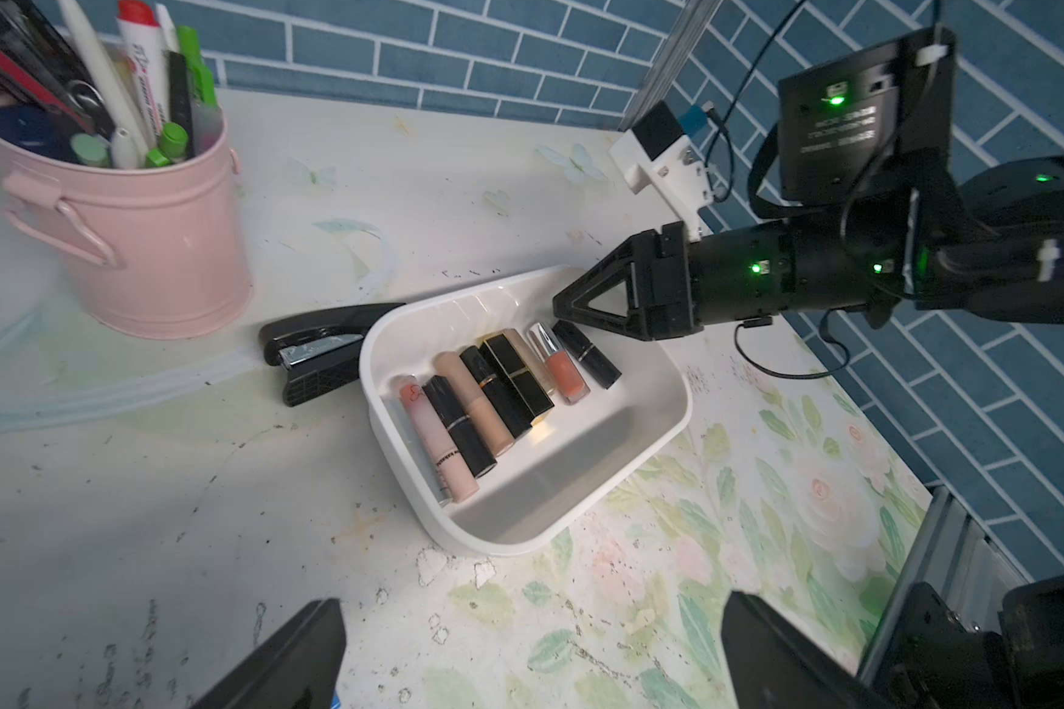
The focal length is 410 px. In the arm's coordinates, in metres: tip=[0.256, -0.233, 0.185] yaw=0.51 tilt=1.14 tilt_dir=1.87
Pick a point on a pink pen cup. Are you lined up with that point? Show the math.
Pink pen cup: at (141, 228)
Where the gripper would land, going straight down: (399, 652)
Offset right in the picture ≈ -0.165 m
Offset up in the picture ≈ 0.155 m
Picture right, in the arm's axes = (cos(yaw), sin(yaw)) = (cos(0.51), sin(0.51)) = (0.873, 0.488)
Picture up, in the arm's axes = (-sin(yaw), cos(yaw)) = (-0.488, 0.873)
Move = offset right × picture right + offset up × picture up = -0.165 × (0.873, 0.488) + 0.155 × (-0.488, 0.873) = (-0.220, 0.055) m
Target = tip + move = (0.256, -0.233) + (-0.220, 0.055) = (0.036, -0.178) m
Length of the move = √((-0.220)² + 0.055²) = 0.227 m
Lined up (within 0.02 m)? 0.227 ≥ 0.02, so no
